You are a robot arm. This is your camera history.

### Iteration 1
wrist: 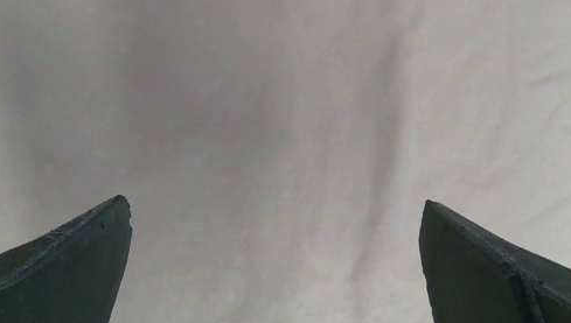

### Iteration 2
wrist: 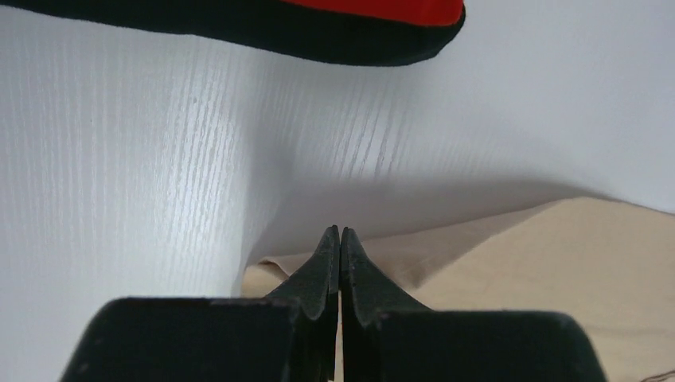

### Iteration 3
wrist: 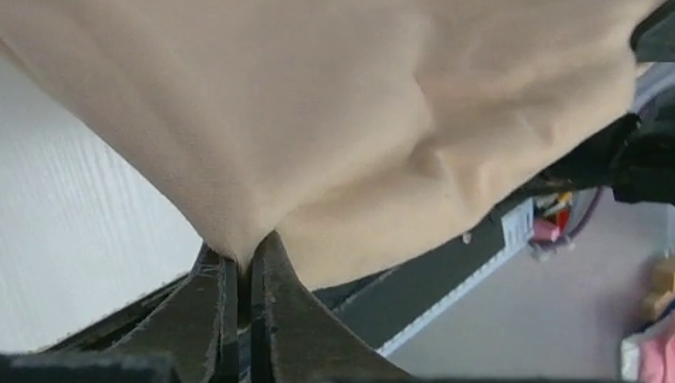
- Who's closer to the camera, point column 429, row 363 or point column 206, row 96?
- point column 206, row 96
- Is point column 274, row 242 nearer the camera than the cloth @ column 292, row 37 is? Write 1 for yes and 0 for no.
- 1
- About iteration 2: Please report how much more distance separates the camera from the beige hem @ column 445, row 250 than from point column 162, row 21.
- 8.9 cm
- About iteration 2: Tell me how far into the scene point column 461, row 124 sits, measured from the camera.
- 20.3 cm
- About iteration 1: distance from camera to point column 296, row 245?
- 21.5 cm
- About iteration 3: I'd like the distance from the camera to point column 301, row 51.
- 21.7 cm
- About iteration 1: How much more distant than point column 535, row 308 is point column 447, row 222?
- 4.2 cm
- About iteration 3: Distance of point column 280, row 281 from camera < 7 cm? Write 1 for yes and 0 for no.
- 0
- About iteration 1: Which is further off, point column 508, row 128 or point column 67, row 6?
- point column 508, row 128
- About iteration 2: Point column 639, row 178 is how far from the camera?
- 25.3 cm
